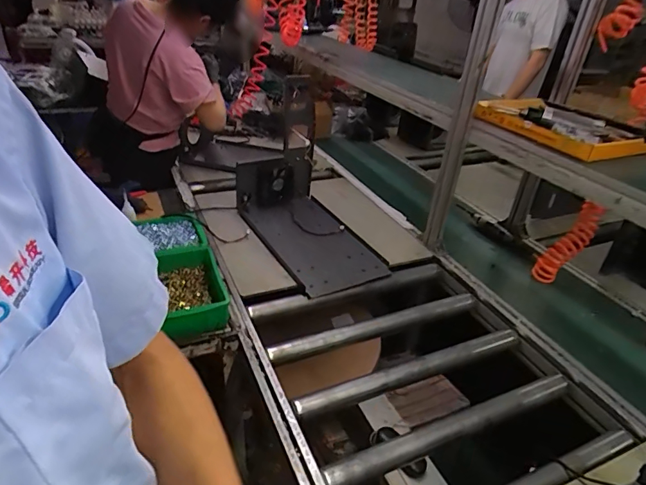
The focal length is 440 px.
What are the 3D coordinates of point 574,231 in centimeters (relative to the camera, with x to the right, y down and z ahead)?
(75.6, -3.4, 133.8)

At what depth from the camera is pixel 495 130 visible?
1.141 metres

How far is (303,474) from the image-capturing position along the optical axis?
725mm

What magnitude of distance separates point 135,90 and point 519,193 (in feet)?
4.127

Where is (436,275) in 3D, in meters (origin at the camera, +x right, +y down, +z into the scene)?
(0.329, 0.096, 1.283)

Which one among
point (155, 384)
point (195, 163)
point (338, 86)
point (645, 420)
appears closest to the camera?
point (155, 384)

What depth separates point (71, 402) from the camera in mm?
241

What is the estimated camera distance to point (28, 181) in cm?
24.8

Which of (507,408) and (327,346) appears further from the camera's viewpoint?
(327,346)

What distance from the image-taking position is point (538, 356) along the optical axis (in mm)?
1053

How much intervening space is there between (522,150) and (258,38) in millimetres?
1679

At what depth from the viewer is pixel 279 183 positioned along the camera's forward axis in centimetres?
144.0

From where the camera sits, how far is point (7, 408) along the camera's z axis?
198mm

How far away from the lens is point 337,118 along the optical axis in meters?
2.157

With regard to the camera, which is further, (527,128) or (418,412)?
(418,412)

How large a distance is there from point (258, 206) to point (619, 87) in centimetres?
210.1

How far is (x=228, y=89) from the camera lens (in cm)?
234.0

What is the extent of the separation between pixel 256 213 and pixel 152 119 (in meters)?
0.507

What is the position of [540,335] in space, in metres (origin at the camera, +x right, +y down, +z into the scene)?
(0.526, 0.225, 1.077)

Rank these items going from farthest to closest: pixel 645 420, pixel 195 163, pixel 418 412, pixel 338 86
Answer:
pixel 338 86
pixel 195 163
pixel 418 412
pixel 645 420

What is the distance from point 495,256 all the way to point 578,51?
0.607 metres

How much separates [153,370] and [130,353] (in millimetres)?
39

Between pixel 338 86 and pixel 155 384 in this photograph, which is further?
pixel 338 86
